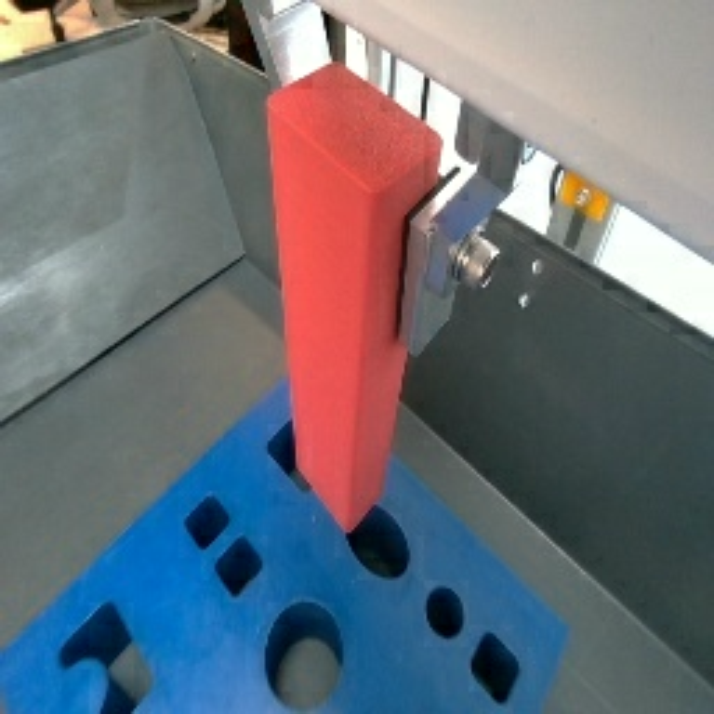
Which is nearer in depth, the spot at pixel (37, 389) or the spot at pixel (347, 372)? The spot at pixel (347, 372).
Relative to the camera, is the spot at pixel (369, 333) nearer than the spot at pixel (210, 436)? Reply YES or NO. YES.
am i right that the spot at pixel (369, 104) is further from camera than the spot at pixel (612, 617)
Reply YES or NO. NO.
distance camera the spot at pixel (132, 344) 42.7 centimetres.
